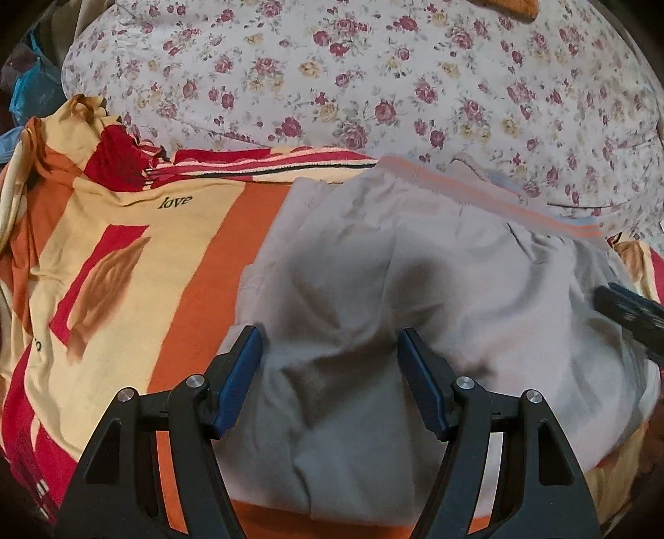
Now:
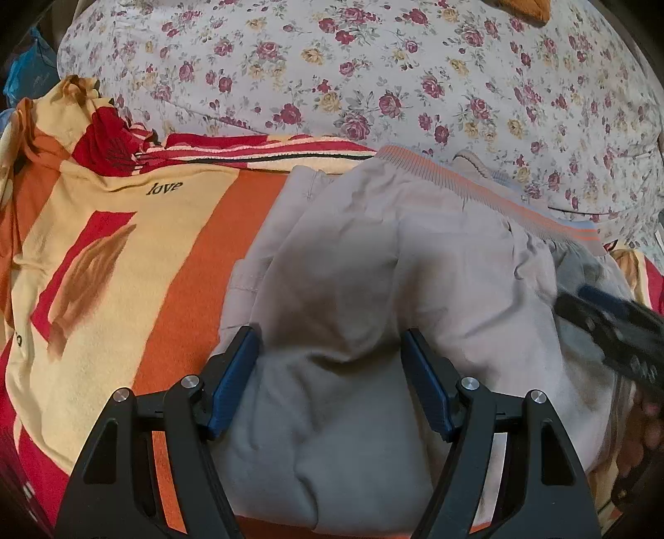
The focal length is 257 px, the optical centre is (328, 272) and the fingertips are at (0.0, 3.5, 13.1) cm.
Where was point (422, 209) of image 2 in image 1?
[420, 215]
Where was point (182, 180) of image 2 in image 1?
[191, 194]
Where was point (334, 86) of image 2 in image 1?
[331, 97]
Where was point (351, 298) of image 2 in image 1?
[349, 297]
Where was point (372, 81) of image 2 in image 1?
[367, 90]
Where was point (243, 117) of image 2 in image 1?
[246, 131]
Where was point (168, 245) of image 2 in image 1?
[181, 254]
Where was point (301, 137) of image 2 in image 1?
[302, 149]
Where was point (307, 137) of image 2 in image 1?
[308, 149]
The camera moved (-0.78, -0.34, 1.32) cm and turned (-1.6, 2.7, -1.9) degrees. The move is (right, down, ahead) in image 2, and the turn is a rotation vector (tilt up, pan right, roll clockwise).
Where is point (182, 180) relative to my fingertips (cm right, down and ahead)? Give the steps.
In image 1: (191, 194)
Lens distortion: too large to triangulate
Estimated depth ≈ 22.4 cm
Right of the camera ≈ -15.3 cm
Down from the camera ≈ -9.6 cm
Offset = (right, down, depth) − fingertips = (-15.3, -9.6, 22.4) − (0.0, 3.5, 13.1) = (-15.3, -13.1, 9.3) cm
Would closing now pinch that exact spot? no
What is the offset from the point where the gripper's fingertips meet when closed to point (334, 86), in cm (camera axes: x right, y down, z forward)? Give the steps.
In image 1: (331, 97)
Lens distortion: too large to triangulate
Estimated depth ≈ 22.9 cm
Right of the camera ≈ 0.7 cm
Down from the camera ≈ -20.6 cm
Offset = (right, down, depth) − fingertips = (0.7, -20.6, 22.9) − (0.0, 3.5, 13.1) = (0.7, -24.1, 9.8) cm
Would closing now pinch that exact spot? no
